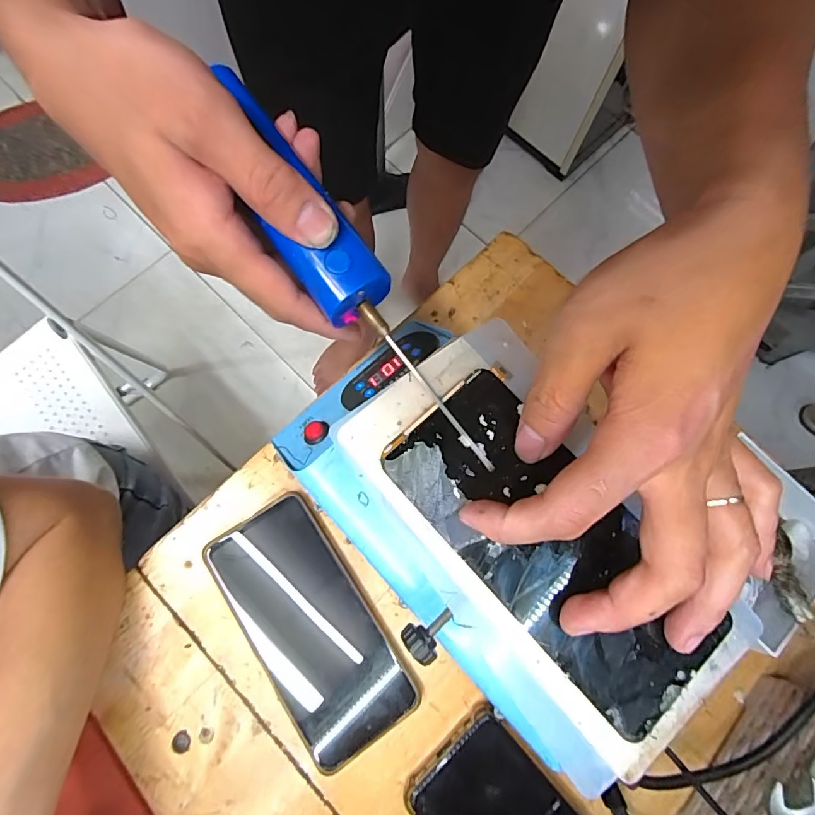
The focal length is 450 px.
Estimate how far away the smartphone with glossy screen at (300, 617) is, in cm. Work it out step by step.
Opposite edges: (244, 522), (373, 742)
Actual size across the view ≈ 17.1 cm
Size in the image = √((373 − 244)² + (742 − 522)²) = 255 px
Depth = focal length × actual size ÷ size in the image = 450 × 17.1 ÷ 255 = 30.2 cm
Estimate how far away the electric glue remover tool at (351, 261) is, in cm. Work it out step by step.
Opposite edges: (213, 66), (491, 470)
Actual size across the view ≈ 22.8 cm
Size in the image = √((491 − 213)² + (470 − 66)²) = 490 px
Depth = focal length × actual size ÷ size in the image = 450 × 22.8 ÷ 490 = 20.9 cm
